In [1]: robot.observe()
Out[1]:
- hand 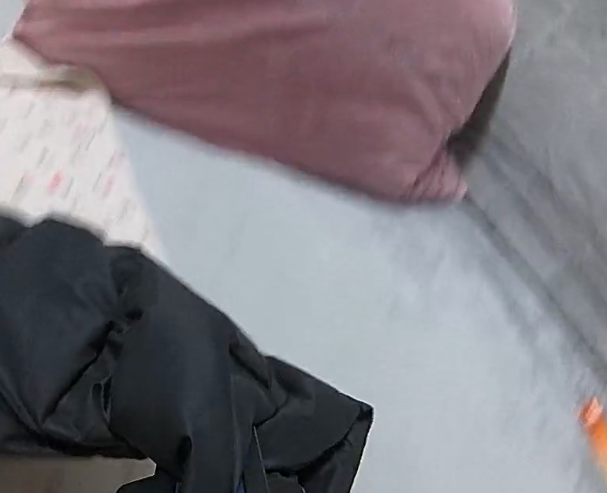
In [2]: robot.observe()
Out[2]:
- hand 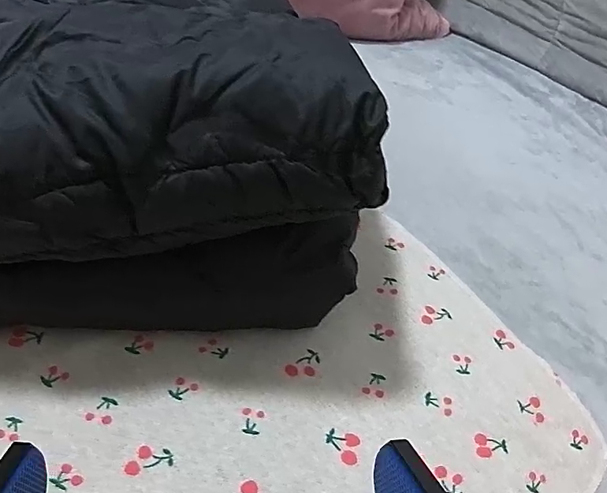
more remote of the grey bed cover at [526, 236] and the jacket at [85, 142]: the grey bed cover
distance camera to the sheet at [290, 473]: 16.4 cm
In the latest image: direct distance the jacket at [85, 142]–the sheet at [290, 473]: 13.4 cm
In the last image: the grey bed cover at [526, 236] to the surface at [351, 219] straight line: 18.5 cm
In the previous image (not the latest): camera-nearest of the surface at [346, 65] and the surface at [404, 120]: the surface at [346, 65]
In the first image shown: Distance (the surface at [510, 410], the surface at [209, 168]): 38.0 cm
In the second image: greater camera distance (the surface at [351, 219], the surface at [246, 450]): the surface at [351, 219]
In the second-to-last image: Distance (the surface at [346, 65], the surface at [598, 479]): 56.8 cm
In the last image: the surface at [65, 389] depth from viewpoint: 17.2 cm
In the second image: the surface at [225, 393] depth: 18.6 cm
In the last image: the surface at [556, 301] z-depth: 26.8 cm
